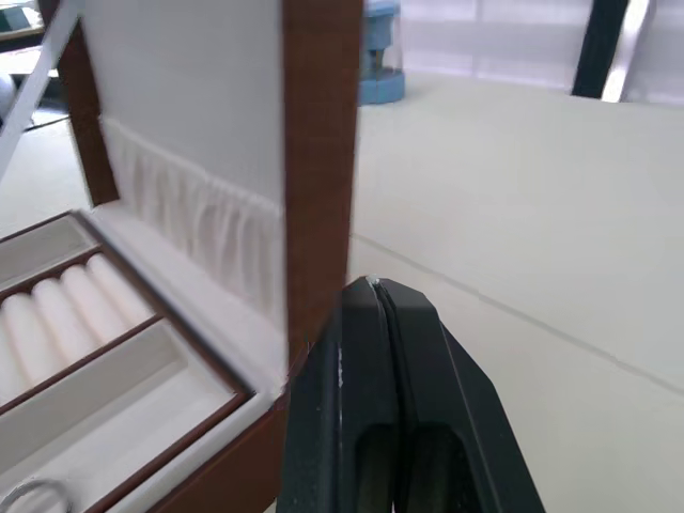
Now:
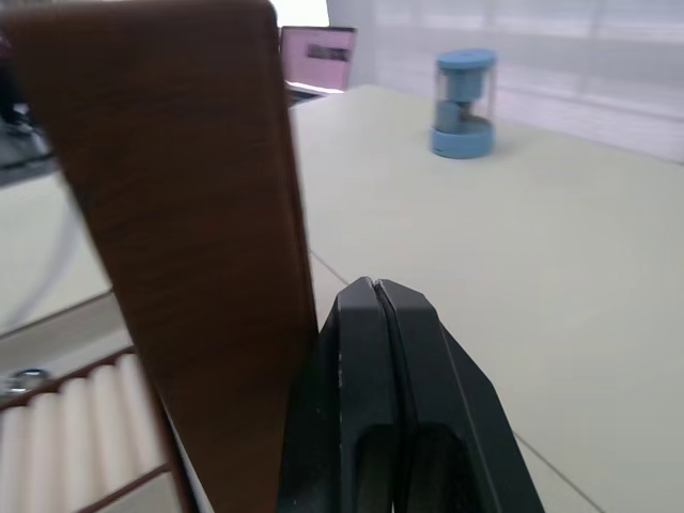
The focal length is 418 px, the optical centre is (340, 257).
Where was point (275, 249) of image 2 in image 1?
moved
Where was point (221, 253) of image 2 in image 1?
moved
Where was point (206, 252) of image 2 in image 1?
moved
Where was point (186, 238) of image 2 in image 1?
moved
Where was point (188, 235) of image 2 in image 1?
moved
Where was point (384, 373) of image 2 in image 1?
on the gripper
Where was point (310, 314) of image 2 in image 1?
on the gripper
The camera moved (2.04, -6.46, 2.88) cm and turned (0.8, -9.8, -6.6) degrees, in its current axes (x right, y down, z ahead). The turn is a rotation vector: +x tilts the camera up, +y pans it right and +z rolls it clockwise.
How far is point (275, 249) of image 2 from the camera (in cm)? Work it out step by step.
Match in image 1: it moved, so can't triangulate
Estimated depth ≈ 7.1 cm
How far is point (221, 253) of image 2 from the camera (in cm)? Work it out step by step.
Match in image 1: it moved, so can't triangulate
Estimated depth ≈ 6.9 cm
